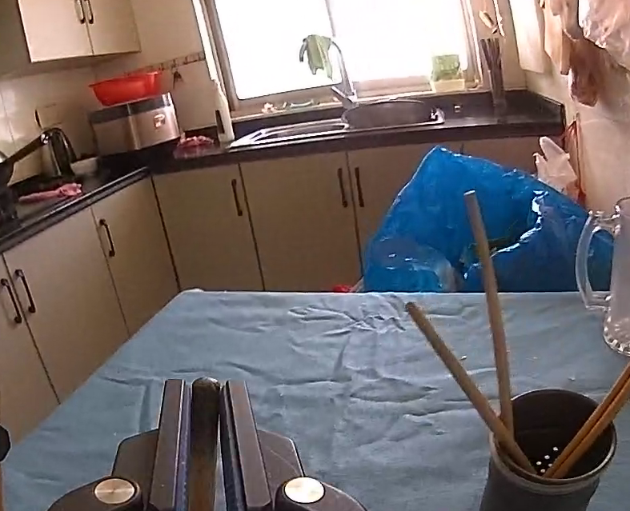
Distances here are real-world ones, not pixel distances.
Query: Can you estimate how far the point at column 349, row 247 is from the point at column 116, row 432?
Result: Roughly 127.6 centimeters in a straight line.
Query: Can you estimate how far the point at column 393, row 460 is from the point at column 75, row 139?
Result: Roughly 207.1 centimeters in a straight line.
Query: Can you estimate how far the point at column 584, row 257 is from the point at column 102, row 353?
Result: Roughly 138.4 centimeters in a straight line.
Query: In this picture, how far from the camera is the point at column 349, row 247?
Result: Roughly 165.8 centimeters.
